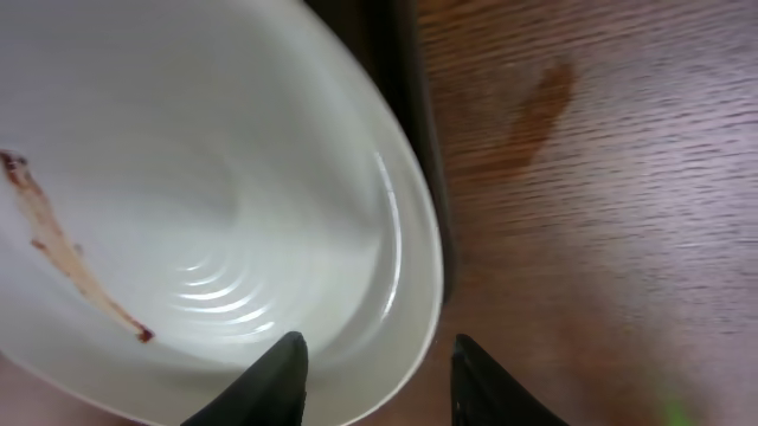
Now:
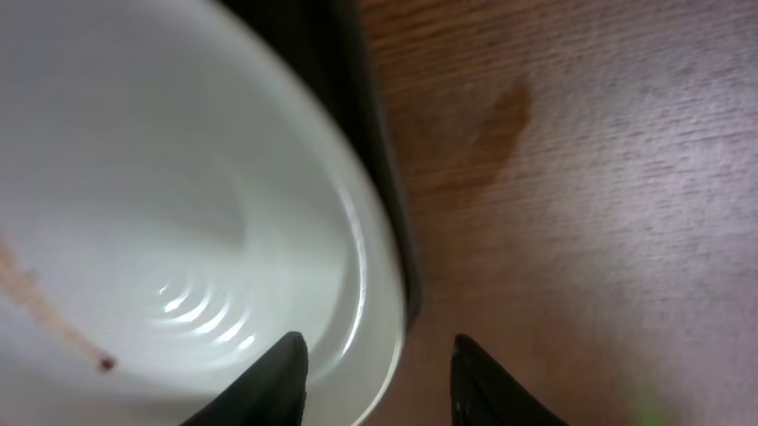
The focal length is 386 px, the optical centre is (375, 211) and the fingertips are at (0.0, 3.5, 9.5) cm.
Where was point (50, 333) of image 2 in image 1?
[95, 303]
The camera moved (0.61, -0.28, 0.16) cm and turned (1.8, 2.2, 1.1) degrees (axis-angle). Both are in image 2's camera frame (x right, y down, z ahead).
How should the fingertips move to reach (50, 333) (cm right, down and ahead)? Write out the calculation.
Same point in image 1: (95, 303)
Lens distortion: small
Without the rotation = (95, 303) rotated by (-1.8, -2.2, -1.1) degrees = (71, 325)
Disparity in x = 71 − 50 = 21 px
Pixels from centre = 71 − 375 = -304 px
Depth = (focal length × move right − pixels from centre × move ahead) / disparity = (386 × 0.61 − (-304) × 0.16) / 21 = (235.46 − (-48.64)) / 21 = 284.1 / 21 = 13.5 cm
Right of the camera = (x − centre x) × depth / focal length = (50 − 375) × 13.5 / 386 = -11.4 cm
Down from the camera = (y − centre y) × depth / focal length = (333 − 211) × 13.5 / 386 = 4.3 cm
Offset = (right, down, depth) − fingertips = (-11.4, 4.3, 13.5) − (0.0, 3.5, 9.5) = (-11.4, 0.8, 4.0) cm
If I closed now, would that point be between the fingertips? no
